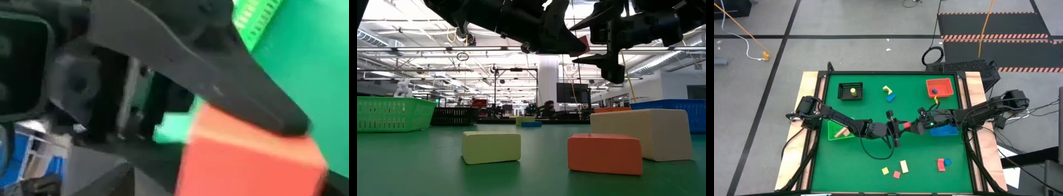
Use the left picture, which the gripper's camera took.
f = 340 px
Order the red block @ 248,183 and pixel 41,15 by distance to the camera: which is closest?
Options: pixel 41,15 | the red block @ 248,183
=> the red block @ 248,183
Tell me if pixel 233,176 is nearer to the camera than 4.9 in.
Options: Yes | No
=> Yes
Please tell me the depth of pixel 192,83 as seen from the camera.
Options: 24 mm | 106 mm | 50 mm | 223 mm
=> 106 mm
